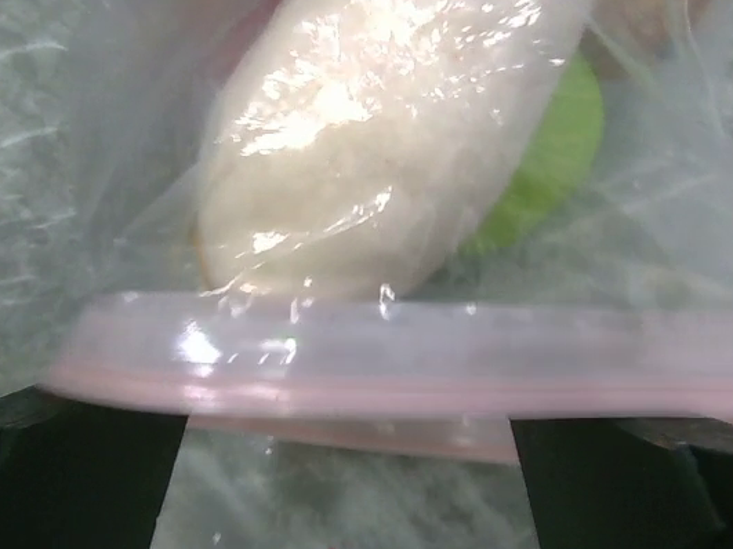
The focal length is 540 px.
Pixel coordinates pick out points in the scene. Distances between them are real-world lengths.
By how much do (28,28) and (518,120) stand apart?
24.1cm

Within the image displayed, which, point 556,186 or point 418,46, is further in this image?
point 556,186

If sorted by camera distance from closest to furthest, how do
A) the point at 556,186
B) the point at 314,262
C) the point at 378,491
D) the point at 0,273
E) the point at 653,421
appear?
the point at 653,421 < the point at 314,262 < the point at 556,186 < the point at 378,491 < the point at 0,273

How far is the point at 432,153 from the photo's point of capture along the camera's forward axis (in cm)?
12.3

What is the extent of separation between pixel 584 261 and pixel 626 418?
0.126 metres

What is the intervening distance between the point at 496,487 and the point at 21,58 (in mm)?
274

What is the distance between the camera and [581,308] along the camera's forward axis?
194 millimetres

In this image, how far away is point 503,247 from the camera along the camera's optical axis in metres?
0.199

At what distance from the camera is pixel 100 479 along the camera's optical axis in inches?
3.83

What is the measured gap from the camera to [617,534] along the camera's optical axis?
8.0 cm

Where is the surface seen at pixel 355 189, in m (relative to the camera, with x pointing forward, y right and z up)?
(0.122, -0.002, 0.019)

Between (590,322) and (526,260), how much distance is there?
31 mm

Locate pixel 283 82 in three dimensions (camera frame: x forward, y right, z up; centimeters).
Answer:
(12.5, -1.9, 4.5)

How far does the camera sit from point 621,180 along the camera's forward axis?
0.203 m

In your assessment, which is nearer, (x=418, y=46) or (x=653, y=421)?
(x=653, y=421)

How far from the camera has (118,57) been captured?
239 mm

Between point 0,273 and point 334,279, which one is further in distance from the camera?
point 0,273

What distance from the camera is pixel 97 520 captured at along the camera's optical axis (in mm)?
96

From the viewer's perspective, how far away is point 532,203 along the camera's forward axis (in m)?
0.172

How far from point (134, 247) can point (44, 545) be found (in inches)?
6.14

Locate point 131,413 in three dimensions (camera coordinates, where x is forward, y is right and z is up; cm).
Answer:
(10.9, -4.7, -2.8)

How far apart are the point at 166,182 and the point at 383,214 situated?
13.6cm

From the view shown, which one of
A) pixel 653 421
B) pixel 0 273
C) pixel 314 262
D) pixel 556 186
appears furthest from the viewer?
pixel 0 273
